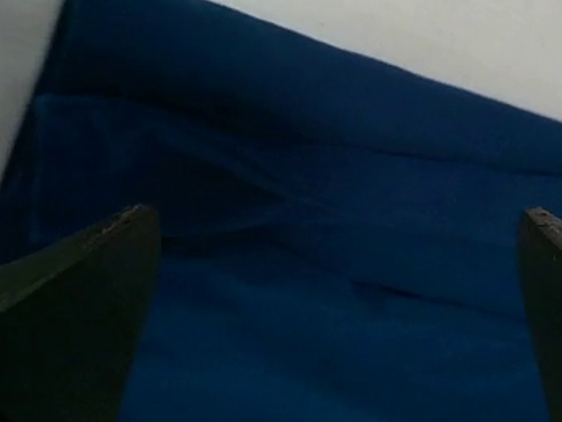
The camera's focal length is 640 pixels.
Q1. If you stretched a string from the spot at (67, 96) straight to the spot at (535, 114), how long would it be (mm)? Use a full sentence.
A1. Measured point to point, the spot at (67, 96) and the spot at (535, 114) are 192 mm apart.

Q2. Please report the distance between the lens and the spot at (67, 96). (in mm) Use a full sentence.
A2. Along the camera's viewing axis, the spot at (67, 96) is 211 mm out.

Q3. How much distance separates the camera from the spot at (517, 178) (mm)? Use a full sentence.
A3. In this image, the depth of the spot at (517, 178) is roughly 282 mm.

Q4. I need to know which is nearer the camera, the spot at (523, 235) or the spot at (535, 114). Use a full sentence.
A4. Of the spot at (523, 235) and the spot at (535, 114), the camera is closer to the spot at (523, 235).

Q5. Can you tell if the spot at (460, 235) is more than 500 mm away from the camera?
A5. No.

